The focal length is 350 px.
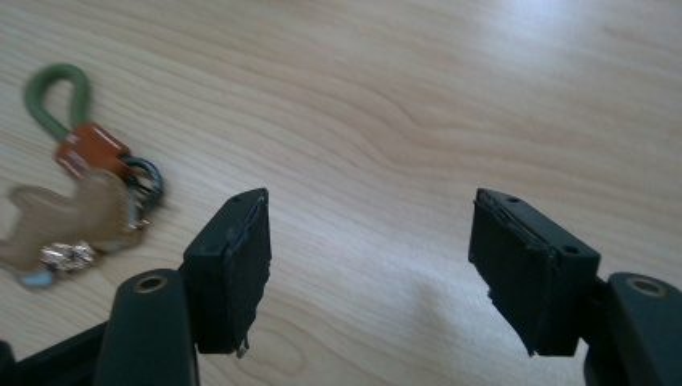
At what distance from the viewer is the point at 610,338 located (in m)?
0.06

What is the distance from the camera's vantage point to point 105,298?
0.14 m

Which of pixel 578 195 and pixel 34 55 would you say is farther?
pixel 34 55

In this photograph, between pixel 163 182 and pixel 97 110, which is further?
pixel 97 110

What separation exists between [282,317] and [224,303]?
0.07 m

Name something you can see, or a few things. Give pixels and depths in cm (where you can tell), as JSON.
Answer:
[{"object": "pale tan charm", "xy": [76, 217], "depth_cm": 13.8}, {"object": "dark metal ring", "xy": [147, 182]}, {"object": "orange-brown sleeve", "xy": [89, 148], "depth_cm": 16.2}]

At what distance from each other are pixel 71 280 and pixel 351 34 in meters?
0.19

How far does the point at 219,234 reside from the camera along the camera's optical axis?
0.07 m

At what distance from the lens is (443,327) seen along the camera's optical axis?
0.13m

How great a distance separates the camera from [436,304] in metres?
0.14

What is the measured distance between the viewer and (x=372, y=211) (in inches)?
6.07

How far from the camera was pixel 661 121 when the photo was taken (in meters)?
0.17

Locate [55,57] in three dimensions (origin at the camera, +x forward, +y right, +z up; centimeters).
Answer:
(21.2, -17.4, 8.3)

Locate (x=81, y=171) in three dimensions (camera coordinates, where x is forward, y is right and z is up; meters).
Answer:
(0.158, -0.118, 0.010)

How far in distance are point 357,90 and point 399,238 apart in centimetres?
8.4

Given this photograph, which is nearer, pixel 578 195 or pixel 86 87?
pixel 578 195

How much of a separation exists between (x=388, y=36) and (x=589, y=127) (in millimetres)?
116

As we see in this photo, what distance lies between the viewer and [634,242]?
0.14 m
